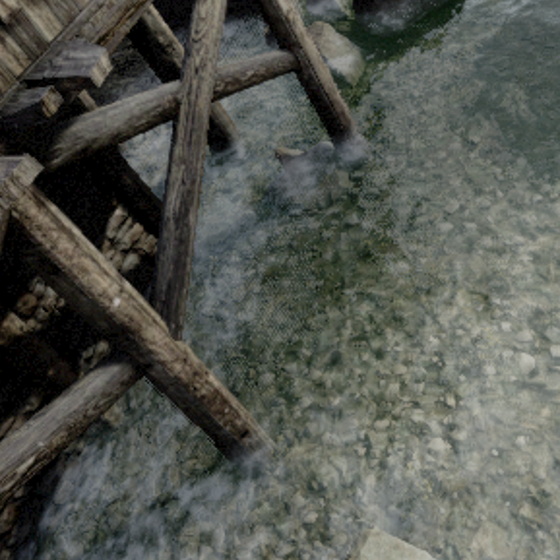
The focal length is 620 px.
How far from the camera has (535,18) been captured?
403 inches

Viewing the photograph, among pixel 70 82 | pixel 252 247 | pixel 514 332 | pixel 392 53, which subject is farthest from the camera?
pixel 392 53

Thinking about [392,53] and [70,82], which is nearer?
[70,82]

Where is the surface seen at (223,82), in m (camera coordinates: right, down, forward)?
(-0.63, -2.27, 6.88)

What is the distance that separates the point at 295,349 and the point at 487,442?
2.61m

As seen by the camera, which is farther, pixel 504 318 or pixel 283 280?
pixel 283 280

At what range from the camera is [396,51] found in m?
11.1

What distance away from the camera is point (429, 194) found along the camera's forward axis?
880 centimetres

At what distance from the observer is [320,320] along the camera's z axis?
825 centimetres

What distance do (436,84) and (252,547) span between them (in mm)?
7476

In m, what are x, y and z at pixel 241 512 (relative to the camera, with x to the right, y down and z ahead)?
(-0.35, 2.37, 7.21)

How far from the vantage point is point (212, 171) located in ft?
35.3

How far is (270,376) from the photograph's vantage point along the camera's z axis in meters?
8.04

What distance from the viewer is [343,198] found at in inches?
369

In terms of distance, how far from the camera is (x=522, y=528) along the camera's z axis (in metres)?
6.03

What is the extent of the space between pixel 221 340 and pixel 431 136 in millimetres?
4453

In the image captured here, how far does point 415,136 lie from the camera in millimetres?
9622

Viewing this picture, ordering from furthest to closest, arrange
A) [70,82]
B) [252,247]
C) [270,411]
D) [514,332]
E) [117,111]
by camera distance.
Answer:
[252,247], [270,411], [514,332], [117,111], [70,82]

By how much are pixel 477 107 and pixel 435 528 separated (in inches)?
246

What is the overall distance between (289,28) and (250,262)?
340cm

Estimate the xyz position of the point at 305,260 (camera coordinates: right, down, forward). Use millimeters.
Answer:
(396, -331, 8934)

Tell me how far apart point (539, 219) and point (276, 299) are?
3695mm
